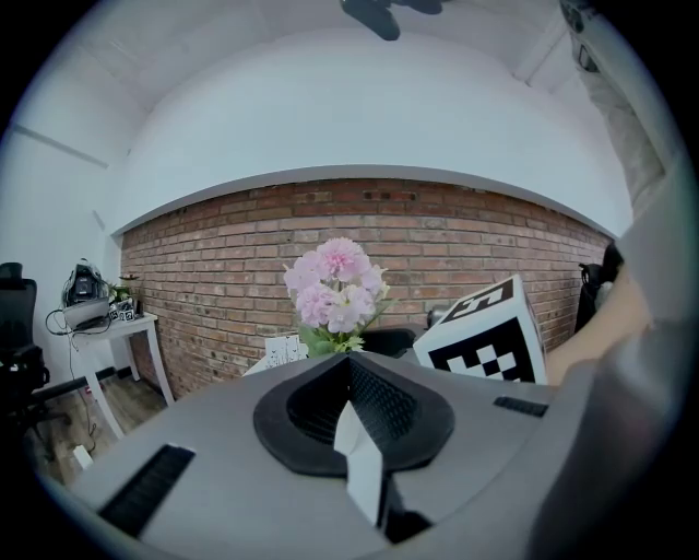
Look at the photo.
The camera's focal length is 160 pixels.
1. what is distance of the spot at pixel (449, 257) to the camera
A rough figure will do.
0.63 meters
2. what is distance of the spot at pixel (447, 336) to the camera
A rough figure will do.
0.07 meters
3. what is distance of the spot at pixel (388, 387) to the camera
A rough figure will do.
0.07 meters
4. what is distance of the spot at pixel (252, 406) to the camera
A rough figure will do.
0.05 meters
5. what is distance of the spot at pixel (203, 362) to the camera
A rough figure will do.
0.71 meters
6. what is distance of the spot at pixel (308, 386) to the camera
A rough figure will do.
0.07 meters
